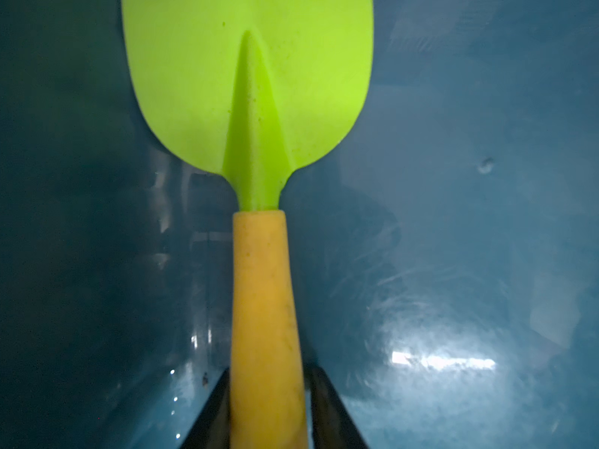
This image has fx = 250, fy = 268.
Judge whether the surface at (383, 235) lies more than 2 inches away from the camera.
yes
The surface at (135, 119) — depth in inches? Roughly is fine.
3
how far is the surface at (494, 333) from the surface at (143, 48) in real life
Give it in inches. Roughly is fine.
6
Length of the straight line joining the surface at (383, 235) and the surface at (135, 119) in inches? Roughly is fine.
4
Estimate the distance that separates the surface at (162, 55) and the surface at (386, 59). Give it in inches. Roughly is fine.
3
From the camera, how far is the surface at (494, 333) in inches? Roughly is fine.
4
